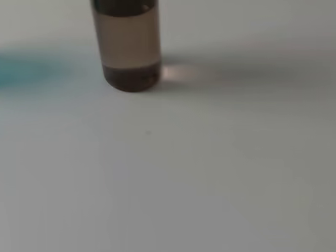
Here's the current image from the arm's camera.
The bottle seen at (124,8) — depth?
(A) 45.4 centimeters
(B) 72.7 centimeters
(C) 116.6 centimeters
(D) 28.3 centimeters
(A)
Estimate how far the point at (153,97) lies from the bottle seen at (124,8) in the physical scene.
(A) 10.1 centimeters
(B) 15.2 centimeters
(A)
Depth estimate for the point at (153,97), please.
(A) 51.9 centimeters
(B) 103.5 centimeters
(A)
